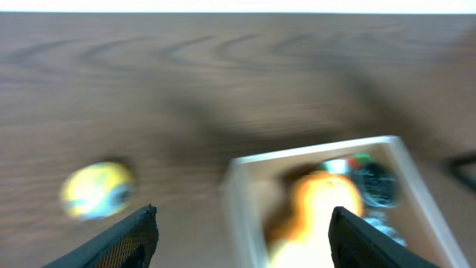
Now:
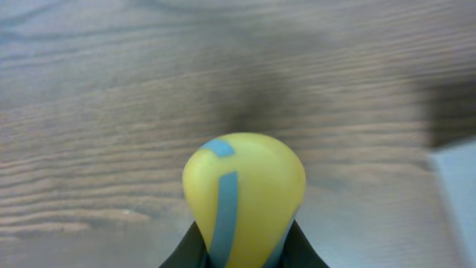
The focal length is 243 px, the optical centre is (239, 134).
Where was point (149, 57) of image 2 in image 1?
[12, 103]
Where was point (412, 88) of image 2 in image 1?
[218, 141]
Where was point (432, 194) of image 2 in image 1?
[221, 211]
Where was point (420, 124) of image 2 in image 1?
[220, 165]
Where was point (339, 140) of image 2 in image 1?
[164, 175]
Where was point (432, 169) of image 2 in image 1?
[223, 194]
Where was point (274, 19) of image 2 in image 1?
[130, 86]
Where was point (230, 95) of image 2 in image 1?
[84, 139]
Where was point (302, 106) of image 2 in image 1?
[141, 150]
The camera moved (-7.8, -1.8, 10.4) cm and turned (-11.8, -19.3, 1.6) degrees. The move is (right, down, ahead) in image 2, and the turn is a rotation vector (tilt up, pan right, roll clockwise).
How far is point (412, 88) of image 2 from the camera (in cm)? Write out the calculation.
Match in image 1: (218, 141)
Lens distortion: small
With the camera's turn undone = (218, 141) rotated by (11.8, 19.3, -1.6) degrees = (301, 89)
Shift in x = 301 - 412 = -111 px
Pixels from centre = 301 - 239 = 62 px
Depth = (focal length · move right - pixels from centre · move ahead) / shift = (243 · (-7.8) - 62 · 10.4) / (-111) = (-1895.4 - 644.8) / (-111) = -2540.2 / (-111) = 22.9 cm
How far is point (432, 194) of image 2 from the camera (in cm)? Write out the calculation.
Match in image 1: (221, 211)
Lens distortion: small
With the camera's turn undone = (221, 211) rotated by (11.8, 19.3, -1.6) degrees = (305, 159)
Shift in x = 305 - 432 = -127 px
Pixels from centre = 305 - 239 = 66 px
Depth = (focal length · move right - pixels from centre · move ahead) / shift = (243 · (-7.8) - 66 · 10.4) / (-127) = (-1895.4 - 686.4) / (-127) = -2581.8 / (-127) = 20.3 cm
